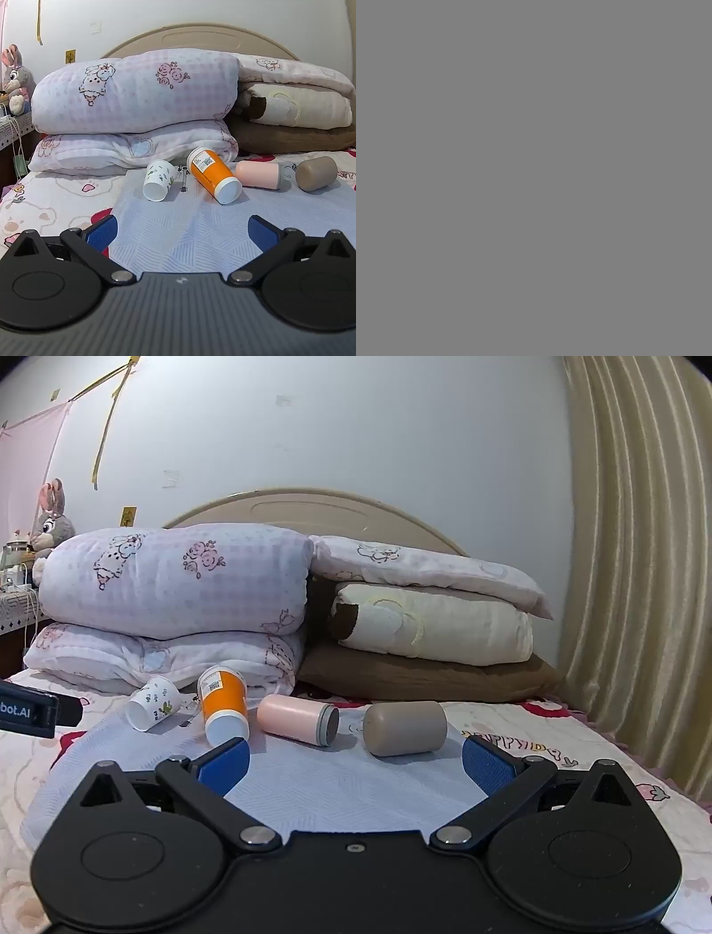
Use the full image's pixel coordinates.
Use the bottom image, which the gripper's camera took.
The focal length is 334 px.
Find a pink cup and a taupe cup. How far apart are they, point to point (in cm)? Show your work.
Pink cup: at (298, 718), depth ≈ 45.0 cm
Taupe cup: at (405, 727), depth ≈ 43.3 cm
Offset across the image ≈ 14.5 cm
Depth offset = 45.0 - 43.3 = 1.7 cm
Straight-line distance = √(offset across the image² + depth offset²) = √(14.5² + 1.7²) = 14.6 cm
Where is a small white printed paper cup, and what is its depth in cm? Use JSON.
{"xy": [153, 703], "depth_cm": 42.7}
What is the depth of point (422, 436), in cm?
102.6
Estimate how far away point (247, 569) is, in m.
0.535
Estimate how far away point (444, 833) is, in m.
0.057
